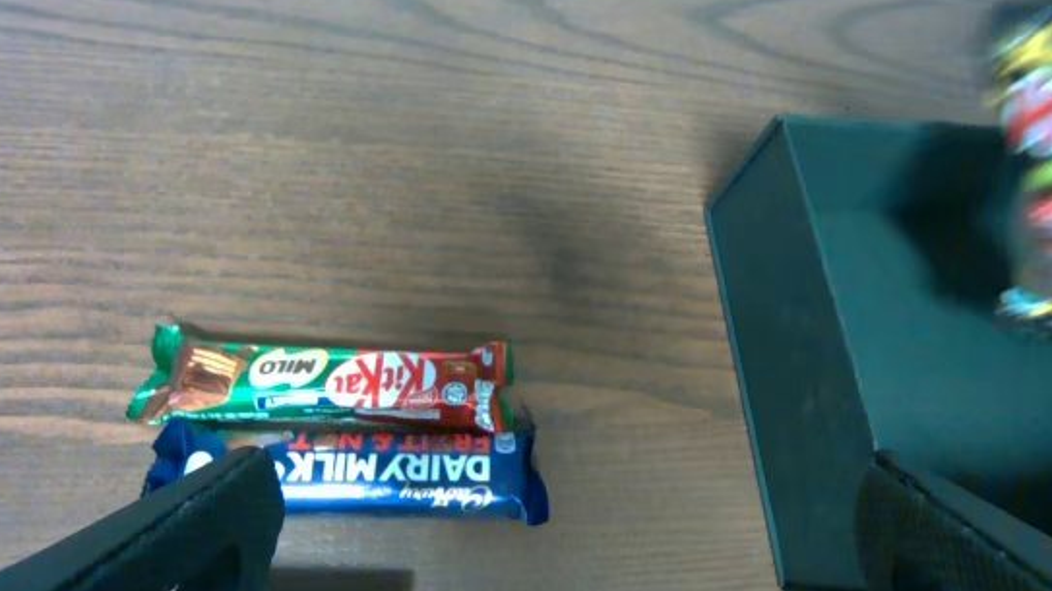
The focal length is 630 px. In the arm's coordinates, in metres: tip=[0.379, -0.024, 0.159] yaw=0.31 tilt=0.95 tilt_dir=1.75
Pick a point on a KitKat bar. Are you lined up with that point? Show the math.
KitKat bar: at (223, 378)
Where the gripper would land if lowered straight down: (476, 548)
Gap right in the image ≈ -0.098 m
Gap up in the image ≈ 0.055 m
Image right, in the arm's axes = (cos(yaw), sin(yaw)) = (cos(0.31), sin(0.31)) = (0.952, 0.305)
Image up, in the arm's axes = (-sin(yaw), cos(yaw)) = (-0.305, 0.952)
Move = gap right · image right + gap up · image up = -0.098 · (0.952, 0.305) + 0.055 · (-0.305, 0.952) = (-0.110, 0.022) m
New position = tip + move = (0.379, -0.024) + (-0.110, 0.022) = (0.269, -0.002) m
Length of the move = √((-0.110)² + 0.022²) = 0.112 m
Lined up (within 0.02 m)? 0.112 ≥ 0.02, so no
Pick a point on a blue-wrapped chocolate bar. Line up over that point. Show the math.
Blue-wrapped chocolate bar: at (392, 473)
Where the gripper would land if lowered straight down: (476, 548)
Gap right in the image ≈ -0.033 m
Gap up in the image ≈ 0.023 m
Image right, in the arm's axes = (cos(yaw), sin(yaw)) = (cos(0.31), sin(0.31)) = (0.952, 0.305)
Image up, in the arm's axes = (-sin(yaw), cos(yaw)) = (-0.305, 0.952)
Move = gap right · image right + gap up · image up = -0.033 · (0.952, 0.305) + 0.023 · (-0.305, 0.952) = (-0.038, 0.012) m
New position = tip + move = (0.379, -0.024) + (-0.038, 0.012) = (0.341, -0.012) m
Length of the move = √((-0.038)² + 0.012²) = 0.040 m
Lined up to begin with (within 0.02 m)? 0.040 ≥ 0.02, so no
